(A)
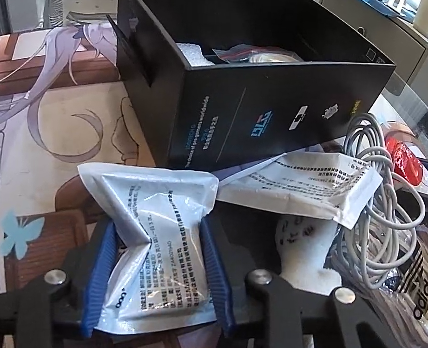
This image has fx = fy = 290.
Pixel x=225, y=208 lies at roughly 15.4 cm from the camera.
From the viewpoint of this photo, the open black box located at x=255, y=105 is 13.2 cm away.
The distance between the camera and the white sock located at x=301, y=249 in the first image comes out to 11.6 cm.
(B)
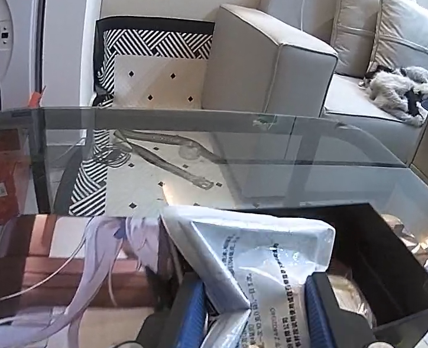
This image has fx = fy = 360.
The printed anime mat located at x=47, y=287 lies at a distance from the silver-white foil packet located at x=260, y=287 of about 20.7 cm.
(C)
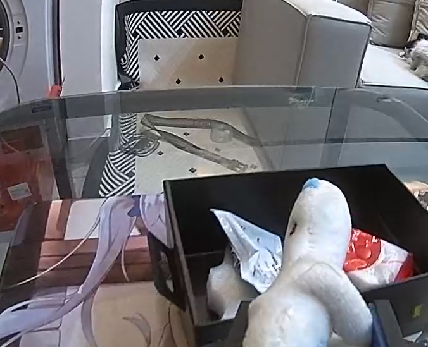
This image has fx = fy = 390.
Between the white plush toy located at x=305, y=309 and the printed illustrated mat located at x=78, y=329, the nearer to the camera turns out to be the white plush toy.
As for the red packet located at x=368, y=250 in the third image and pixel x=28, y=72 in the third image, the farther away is pixel x=28, y=72 in the third image.
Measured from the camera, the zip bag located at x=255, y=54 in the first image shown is 22.9 cm away.
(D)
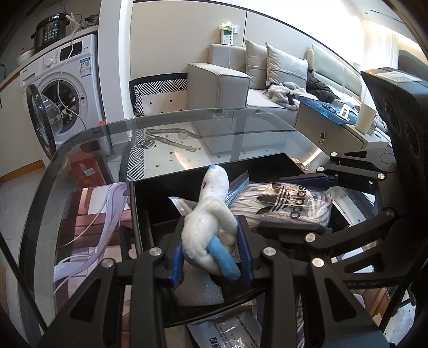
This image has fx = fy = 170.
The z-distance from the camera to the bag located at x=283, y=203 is 12.7 cm.
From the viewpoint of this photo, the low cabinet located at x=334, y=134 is 56.9 cm away.
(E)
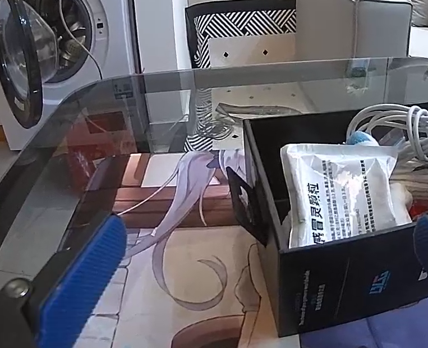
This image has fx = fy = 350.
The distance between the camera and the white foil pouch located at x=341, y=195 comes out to 17.2 cm.
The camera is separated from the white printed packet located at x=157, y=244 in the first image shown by 11.6 cm.
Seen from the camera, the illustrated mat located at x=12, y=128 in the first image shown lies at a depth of 14.7 cm.
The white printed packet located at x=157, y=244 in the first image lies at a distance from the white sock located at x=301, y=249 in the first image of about 6.1 cm.
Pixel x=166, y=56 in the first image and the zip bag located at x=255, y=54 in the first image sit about 14.1 cm from each other.
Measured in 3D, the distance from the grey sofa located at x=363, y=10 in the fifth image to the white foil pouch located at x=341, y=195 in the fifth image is 80.3 cm.
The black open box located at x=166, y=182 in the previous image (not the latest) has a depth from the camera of 14.5 cm.
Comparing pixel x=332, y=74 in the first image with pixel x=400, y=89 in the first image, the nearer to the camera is pixel x=332, y=74 in the first image.
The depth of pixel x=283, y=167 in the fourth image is 18.6 cm.
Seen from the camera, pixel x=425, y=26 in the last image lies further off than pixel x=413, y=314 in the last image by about 100.5 cm.
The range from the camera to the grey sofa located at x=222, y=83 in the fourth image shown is 71.7 cm.
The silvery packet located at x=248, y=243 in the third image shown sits 25.8 cm from the camera.
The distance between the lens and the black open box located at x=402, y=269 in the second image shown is 24.3 cm.
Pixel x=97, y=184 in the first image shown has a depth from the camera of 10.8 cm.
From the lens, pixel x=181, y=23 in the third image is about 154.5 cm away.
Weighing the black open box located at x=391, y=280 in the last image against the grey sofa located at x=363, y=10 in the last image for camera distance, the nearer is the black open box.
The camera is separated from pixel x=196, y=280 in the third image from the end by 27.7 cm.
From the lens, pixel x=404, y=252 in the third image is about 24.0 cm away.
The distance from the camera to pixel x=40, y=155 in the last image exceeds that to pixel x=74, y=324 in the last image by 28.4 cm.
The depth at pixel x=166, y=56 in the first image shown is 11.2 cm.
